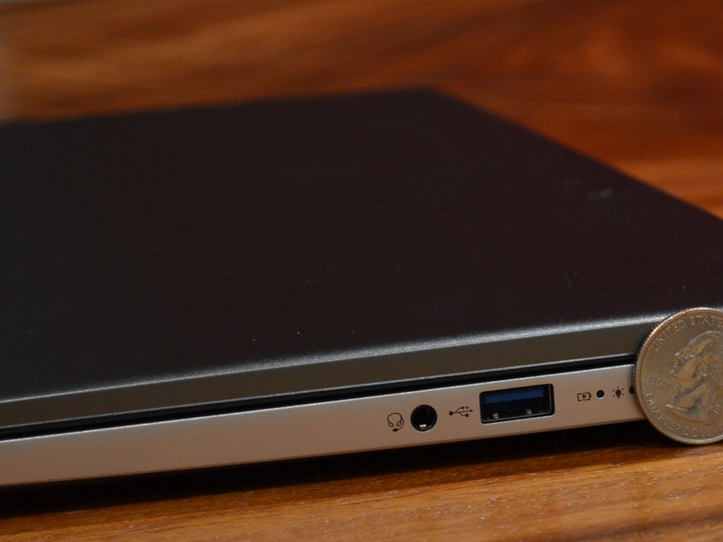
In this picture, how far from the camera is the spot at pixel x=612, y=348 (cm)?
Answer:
about 32.6 cm
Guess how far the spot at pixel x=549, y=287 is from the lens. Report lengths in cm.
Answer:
about 33.7 cm
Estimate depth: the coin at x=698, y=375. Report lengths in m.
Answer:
about 0.330 m
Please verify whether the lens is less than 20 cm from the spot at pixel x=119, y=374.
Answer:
no
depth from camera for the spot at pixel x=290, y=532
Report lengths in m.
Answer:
about 0.312 m
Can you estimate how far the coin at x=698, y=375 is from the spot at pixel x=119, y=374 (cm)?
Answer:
about 10.0 cm
